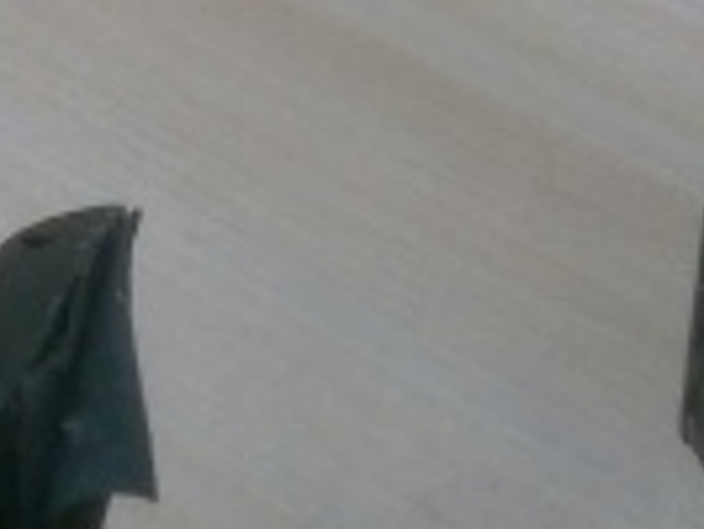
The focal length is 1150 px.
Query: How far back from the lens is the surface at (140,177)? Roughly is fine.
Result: 19 cm.
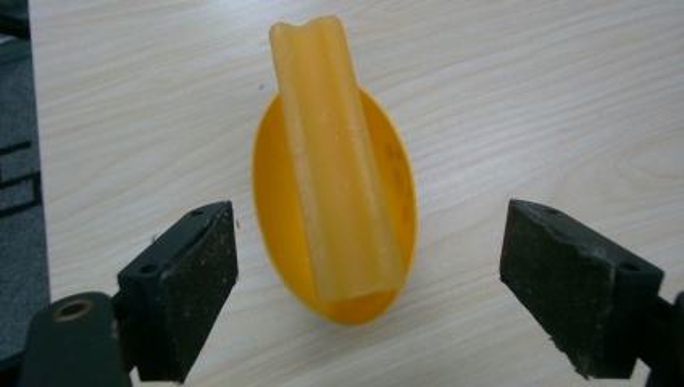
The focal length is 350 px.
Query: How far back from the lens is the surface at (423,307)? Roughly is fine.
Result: 20 cm.
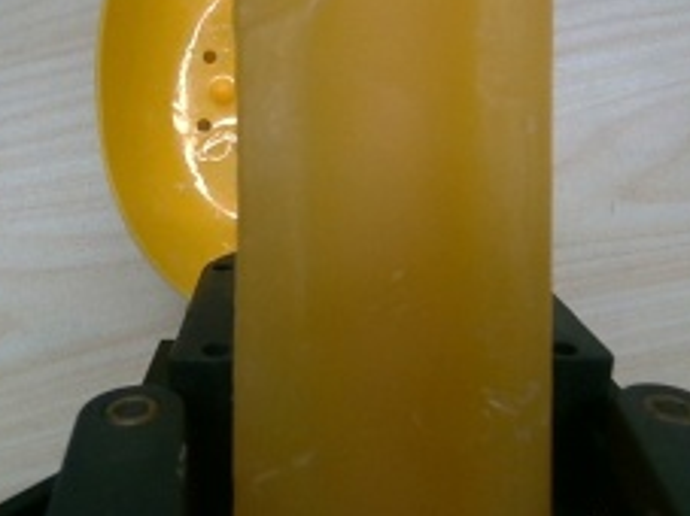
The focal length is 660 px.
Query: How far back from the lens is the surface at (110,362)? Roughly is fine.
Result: 20 cm.
